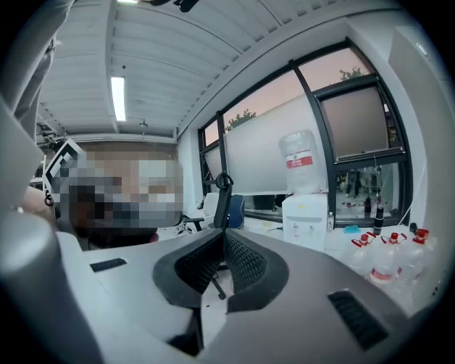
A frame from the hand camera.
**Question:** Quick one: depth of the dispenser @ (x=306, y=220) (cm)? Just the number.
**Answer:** 61.7

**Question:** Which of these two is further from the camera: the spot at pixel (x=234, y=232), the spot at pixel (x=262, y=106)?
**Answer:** spot at pixel (x=262, y=106)

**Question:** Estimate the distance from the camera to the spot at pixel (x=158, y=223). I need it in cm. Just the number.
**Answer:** 10.6

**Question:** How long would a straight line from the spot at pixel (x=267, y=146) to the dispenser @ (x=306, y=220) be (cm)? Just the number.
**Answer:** 116.4

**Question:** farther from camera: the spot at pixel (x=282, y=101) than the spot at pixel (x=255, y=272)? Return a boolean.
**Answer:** true

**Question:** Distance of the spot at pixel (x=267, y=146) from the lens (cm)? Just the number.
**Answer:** 148.1

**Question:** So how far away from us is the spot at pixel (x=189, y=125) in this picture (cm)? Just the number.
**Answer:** 255.2

